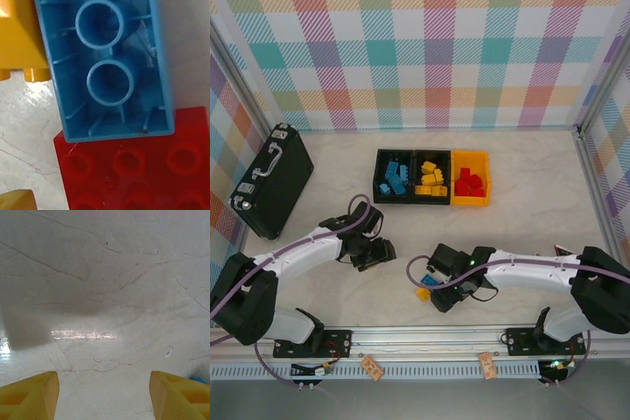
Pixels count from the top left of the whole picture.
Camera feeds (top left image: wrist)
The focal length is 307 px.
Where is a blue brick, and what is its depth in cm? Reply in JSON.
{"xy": [103, 28], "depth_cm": 9.0}
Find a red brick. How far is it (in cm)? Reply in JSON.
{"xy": [134, 175], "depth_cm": 9.0}
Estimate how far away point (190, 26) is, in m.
0.098
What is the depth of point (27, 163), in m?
0.121
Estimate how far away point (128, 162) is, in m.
0.091
